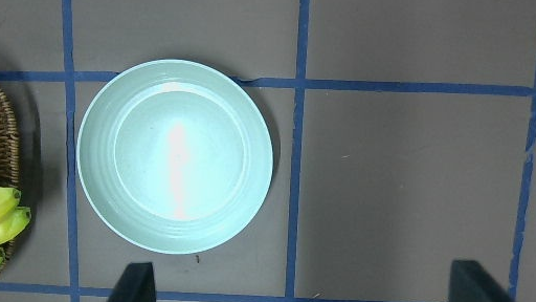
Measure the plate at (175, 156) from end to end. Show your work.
Real size: about 20.0 cm
Endpoints: (104, 87), (244, 227)
Apparent size = sqrt((244 - 104)^2 + (227 - 87)^2) = 198 px
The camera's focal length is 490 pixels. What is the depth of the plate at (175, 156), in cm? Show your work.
Depth = focal length * real size / apparent size = 490 * 20.0 / 198 = 49.5 cm
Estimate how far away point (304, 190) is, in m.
0.52
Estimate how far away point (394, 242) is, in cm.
52.5
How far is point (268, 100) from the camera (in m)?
0.50
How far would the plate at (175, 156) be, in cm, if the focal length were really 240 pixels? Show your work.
Depth = focal length * real size / apparent size = 240 * 20.0 / 198 = 24.2 cm
